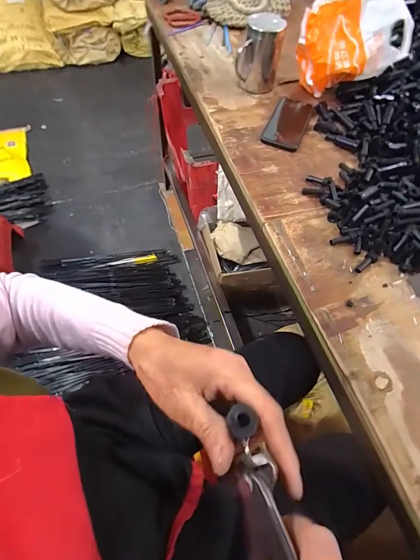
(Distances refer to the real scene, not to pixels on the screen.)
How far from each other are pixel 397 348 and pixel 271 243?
22.7cm

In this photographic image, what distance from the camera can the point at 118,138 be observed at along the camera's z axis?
5.441 feet

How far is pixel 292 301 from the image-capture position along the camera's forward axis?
466 mm

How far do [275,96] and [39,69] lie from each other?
6.326ft

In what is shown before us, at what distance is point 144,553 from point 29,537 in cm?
26.2

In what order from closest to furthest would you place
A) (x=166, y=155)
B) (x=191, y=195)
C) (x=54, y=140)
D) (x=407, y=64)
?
(x=407, y=64)
(x=191, y=195)
(x=166, y=155)
(x=54, y=140)

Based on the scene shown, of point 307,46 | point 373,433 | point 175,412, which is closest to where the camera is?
point 175,412

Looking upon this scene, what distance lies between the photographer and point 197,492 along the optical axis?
1.429 ft

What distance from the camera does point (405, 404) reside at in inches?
14.41

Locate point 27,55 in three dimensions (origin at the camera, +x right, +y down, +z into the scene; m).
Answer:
(-1.091, -1.344, 1.807)

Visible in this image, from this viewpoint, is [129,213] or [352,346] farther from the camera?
[129,213]

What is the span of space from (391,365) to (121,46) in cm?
232.6

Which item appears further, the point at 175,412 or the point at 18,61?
the point at 18,61

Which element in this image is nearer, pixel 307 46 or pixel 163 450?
pixel 163 450

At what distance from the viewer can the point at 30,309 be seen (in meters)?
0.329

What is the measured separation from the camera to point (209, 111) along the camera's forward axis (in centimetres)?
62.8

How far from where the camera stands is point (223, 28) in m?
0.789

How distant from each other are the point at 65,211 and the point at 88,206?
0.336 ft

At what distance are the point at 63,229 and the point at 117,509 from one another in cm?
121.0

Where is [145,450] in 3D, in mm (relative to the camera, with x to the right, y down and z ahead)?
(-89, 236, 421)

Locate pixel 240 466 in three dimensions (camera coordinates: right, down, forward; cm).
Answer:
(1.8, 10.9, 17.7)

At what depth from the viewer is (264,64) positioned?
64.9cm

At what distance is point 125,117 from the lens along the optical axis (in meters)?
1.760
